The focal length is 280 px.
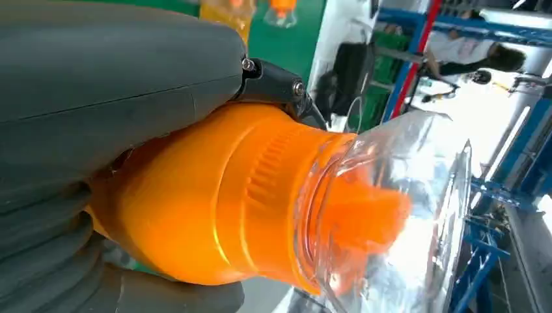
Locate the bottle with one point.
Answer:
(215, 203)

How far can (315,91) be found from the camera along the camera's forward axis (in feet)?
2.884

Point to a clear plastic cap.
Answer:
[398, 216]
